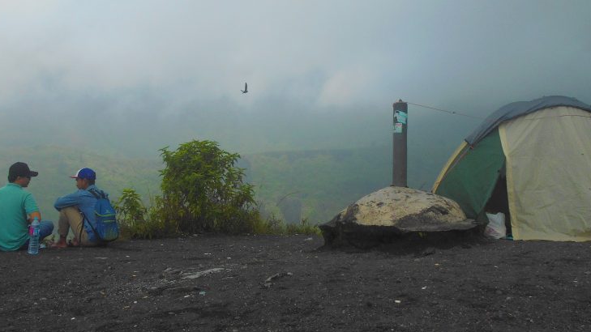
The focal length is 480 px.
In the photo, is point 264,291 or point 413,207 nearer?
point 264,291

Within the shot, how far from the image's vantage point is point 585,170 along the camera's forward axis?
7495 millimetres

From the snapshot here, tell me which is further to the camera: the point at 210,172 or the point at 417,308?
the point at 210,172

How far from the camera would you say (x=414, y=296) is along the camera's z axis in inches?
161

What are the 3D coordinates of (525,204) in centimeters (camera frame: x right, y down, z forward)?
(369, 61, 762)

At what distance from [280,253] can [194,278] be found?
2242mm

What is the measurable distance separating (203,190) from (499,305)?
744 cm

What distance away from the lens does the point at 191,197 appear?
400 inches

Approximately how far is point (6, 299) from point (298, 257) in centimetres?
343

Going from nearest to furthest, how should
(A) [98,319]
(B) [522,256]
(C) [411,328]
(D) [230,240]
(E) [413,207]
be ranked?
(C) [411,328]
(A) [98,319]
(B) [522,256]
(E) [413,207]
(D) [230,240]

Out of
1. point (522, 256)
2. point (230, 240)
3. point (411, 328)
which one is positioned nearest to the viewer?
point (411, 328)

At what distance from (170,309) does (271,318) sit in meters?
0.94

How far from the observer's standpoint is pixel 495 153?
8137 millimetres

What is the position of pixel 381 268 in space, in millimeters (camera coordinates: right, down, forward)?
(960, 1141, 5372)

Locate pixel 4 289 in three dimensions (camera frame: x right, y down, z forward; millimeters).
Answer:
(-3066, 1298, 5166)

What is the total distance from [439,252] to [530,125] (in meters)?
3.32

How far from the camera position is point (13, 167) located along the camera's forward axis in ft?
24.1

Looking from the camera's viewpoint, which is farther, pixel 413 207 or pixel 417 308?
pixel 413 207

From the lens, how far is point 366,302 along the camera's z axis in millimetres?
3968

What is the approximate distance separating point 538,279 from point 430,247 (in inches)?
83.4

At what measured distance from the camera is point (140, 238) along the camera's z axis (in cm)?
974

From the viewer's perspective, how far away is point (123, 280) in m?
5.46

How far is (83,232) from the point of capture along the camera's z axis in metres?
7.98
